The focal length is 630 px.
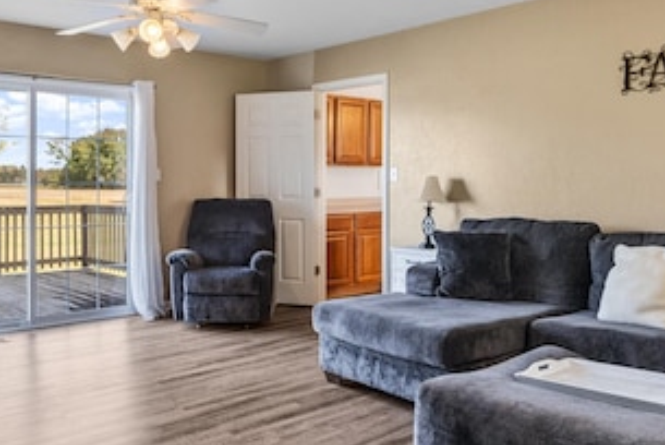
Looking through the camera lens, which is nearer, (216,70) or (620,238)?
(620,238)

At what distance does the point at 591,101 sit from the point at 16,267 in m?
4.65

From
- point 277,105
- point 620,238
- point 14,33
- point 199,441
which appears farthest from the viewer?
point 277,105

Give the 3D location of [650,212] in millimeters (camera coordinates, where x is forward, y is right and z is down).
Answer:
(4185, 1990, -76)

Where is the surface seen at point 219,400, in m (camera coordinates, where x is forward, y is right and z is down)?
(3.60, -0.66, 1.00)

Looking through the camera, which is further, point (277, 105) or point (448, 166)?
point (277, 105)

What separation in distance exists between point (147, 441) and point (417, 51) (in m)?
3.81

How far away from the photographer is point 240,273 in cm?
528

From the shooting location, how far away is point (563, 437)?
82.4 inches

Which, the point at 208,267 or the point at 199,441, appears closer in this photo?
the point at 199,441

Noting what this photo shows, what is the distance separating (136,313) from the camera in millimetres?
5795

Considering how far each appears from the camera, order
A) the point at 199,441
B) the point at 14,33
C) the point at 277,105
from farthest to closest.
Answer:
the point at 277,105, the point at 14,33, the point at 199,441

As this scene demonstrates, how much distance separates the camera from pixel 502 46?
4.82 m

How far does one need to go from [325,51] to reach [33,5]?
2.77 meters

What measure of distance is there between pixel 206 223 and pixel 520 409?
166 inches

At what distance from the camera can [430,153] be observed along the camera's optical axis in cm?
535

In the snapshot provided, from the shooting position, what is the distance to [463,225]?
4.85 meters

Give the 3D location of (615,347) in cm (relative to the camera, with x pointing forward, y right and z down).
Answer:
(338, 142, 62)

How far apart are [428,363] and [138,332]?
2732mm

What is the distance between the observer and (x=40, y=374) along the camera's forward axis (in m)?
4.01

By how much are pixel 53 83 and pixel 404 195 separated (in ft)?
10.5

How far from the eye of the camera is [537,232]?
14.2 feet

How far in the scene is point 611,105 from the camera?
431 cm
